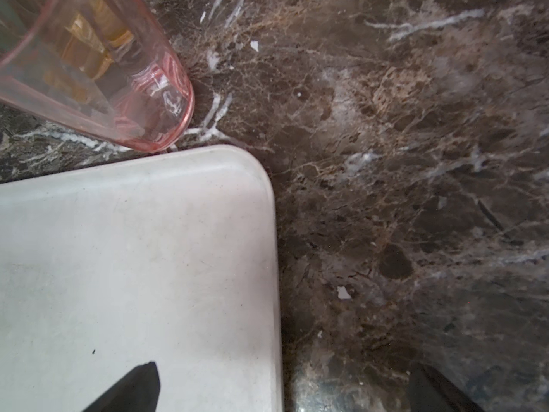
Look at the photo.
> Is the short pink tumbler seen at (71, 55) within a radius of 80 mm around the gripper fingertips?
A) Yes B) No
B)
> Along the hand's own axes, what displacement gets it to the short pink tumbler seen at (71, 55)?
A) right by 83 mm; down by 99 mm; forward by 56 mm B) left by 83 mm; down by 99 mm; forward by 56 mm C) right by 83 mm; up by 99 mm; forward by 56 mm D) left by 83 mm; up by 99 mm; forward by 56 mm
D)
